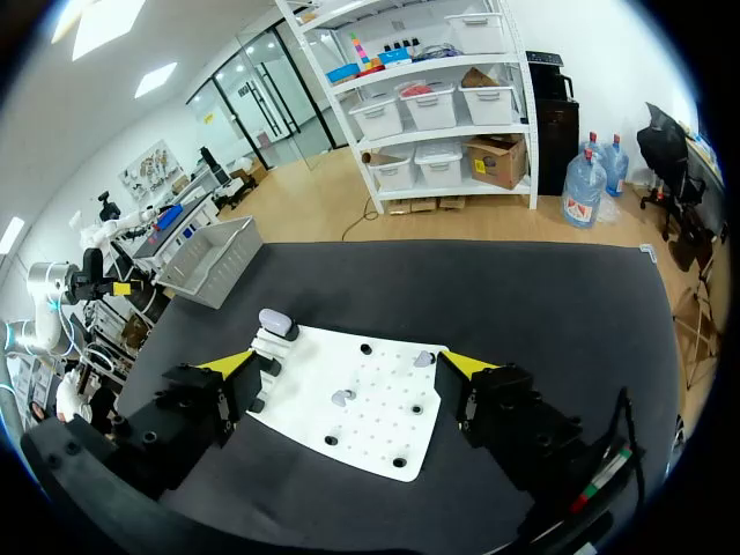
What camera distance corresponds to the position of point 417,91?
1010 millimetres

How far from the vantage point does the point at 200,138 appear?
357.8 cm

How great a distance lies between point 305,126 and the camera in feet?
10.59

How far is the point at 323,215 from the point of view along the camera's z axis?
2135 millimetres

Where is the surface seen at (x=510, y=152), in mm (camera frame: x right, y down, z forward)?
(884, -670, 1072)

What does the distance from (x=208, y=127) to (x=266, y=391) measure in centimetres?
506.9

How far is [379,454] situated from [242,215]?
10.749 ft

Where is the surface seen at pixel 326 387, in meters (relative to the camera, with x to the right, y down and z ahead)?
(-0.035, 0.146, 0.275)

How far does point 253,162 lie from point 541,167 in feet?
13.38

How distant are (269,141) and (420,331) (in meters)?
4.29

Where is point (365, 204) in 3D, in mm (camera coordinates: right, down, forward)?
(88, -550, 2011)

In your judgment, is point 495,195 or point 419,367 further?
point 495,195

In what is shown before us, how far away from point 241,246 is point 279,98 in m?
3.26

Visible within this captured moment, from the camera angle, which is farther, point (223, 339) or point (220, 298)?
point (220, 298)

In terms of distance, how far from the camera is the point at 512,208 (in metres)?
1.35

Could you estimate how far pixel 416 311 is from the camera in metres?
0.31

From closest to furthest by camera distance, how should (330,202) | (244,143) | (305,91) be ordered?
1. (330,202)
2. (305,91)
3. (244,143)

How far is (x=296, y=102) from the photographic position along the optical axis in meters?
2.92

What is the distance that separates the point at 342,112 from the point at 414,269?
1.34m

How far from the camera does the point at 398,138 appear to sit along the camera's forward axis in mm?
1284

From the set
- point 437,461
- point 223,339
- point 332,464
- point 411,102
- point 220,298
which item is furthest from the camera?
point 411,102

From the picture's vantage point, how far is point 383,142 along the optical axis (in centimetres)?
134.5
